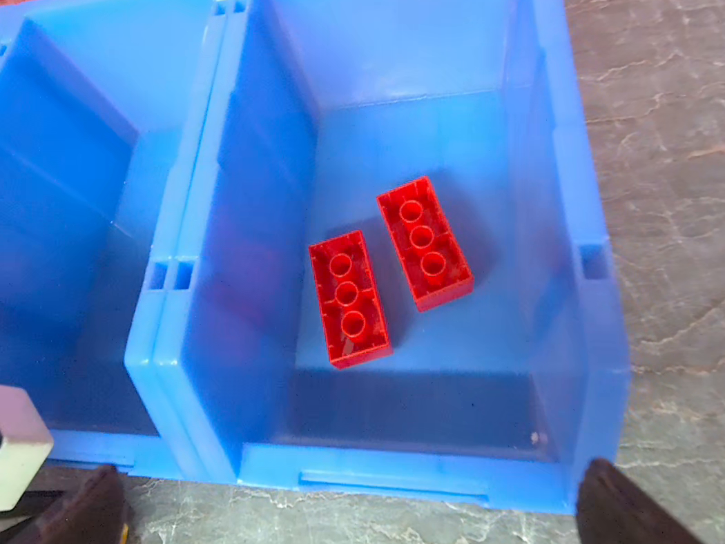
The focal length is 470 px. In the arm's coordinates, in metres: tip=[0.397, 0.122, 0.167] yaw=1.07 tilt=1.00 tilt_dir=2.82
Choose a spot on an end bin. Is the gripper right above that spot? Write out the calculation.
End bin: pixel (406, 478)
Going straight down, the gripper lands at: (410, 498)
Gap right in the picture ≈ 0.000 m
Gap up in the picture ≈ 0.007 m
Picture right, in the arm's axes = (cos(yaw), sin(yaw)) = (cos(1.07), sin(1.07)) = (0.480, 0.877)
Picture up, in the arm's axes = (-sin(yaw), cos(yaw)) = (-0.877, 0.480)
Move = gap right · picture right + gap up · picture up = 0.000 · (0.480, 0.877) + 0.007 · (-0.877, 0.480) = (-0.006, 0.003) m
Goal = tip + move = (0.397, 0.122) + (-0.006, 0.003) = (0.391, 0.125) m
Length of the move = √((-0.006)² + 0.003²) = 0.007 m
Lined up (within 0.02 m)? 0.007 < 0.02, so yes
